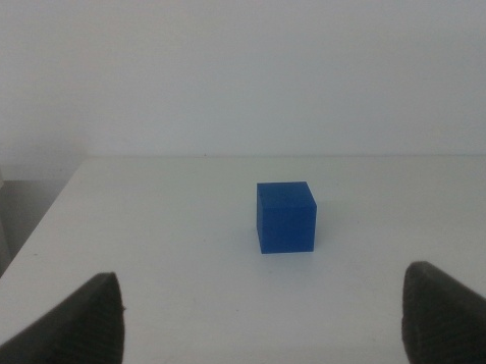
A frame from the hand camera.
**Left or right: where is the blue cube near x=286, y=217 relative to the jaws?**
right

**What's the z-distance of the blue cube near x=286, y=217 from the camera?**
41.6 cm

